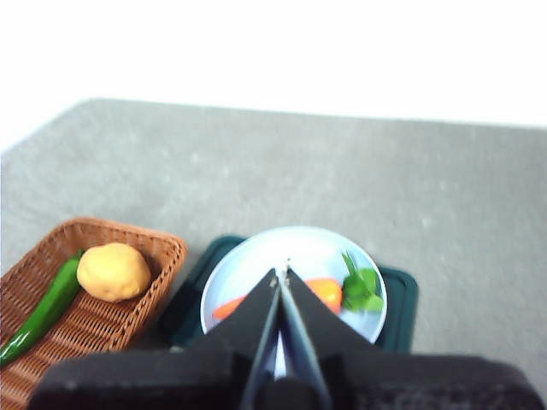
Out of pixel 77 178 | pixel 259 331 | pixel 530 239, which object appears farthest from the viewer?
pixel 77 178

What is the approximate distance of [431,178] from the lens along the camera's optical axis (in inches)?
23.09

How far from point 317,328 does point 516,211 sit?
0.522 metres

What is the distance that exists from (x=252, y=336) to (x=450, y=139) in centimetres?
65.9

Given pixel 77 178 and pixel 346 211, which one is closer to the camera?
pixel 346 211

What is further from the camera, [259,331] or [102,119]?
[102,119]

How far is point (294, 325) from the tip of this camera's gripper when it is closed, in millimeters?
27

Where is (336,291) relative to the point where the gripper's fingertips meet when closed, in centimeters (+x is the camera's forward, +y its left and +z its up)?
(27.2, -5.6, -6.0)

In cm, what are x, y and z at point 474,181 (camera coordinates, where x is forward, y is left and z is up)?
(56.9, -28.6, 3.3)

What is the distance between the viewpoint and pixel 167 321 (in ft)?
1.430

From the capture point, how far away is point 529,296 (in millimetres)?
414

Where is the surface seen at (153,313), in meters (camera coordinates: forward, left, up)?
(0.427, 0.140, -0.122)

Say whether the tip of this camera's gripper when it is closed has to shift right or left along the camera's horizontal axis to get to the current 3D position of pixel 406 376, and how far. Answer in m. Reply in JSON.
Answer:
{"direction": "right", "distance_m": 0.017}

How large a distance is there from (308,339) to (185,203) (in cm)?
55.0

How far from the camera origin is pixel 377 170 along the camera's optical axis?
0.618 meters

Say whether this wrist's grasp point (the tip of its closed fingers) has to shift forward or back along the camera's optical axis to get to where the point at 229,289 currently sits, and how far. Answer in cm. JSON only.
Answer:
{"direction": "forward", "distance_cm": 32.2}

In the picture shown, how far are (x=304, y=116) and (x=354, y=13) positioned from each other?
0.209 meters

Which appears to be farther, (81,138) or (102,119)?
(102,119)

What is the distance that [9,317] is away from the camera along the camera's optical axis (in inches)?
17.17

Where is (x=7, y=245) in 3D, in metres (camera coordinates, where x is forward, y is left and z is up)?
(0.583, 0.412, -0.063)

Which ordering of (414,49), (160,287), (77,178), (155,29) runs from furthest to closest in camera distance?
1. (155,29)
2. (77,178)
3. (414,49)
4. (160,287)

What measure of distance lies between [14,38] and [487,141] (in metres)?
0.999

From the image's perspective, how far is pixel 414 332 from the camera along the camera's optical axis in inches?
15.73

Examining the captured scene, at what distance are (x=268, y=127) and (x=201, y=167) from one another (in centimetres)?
16.6

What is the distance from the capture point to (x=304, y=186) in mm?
609

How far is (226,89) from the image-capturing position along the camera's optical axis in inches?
32.67

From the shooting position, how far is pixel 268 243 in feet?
1.583
